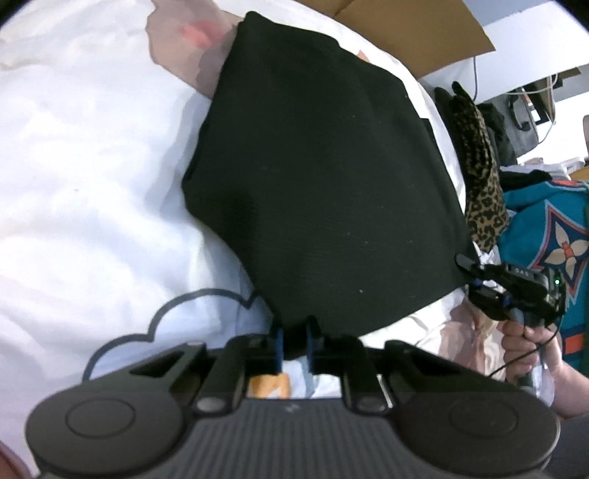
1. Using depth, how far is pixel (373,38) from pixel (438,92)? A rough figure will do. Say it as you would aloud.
One hundred ninety-nine millimetres.
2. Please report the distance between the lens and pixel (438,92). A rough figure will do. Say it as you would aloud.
Four hundred fifty-two millimetres.
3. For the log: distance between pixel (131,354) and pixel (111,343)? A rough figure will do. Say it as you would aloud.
Twelve millimetres.
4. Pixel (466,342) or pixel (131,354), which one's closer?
Pixel (131,354).
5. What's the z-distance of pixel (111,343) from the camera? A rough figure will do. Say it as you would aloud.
One hundred thirteen millimetres.
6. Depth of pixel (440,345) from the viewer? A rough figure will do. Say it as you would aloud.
Two hundred seventy-seven millimetres.
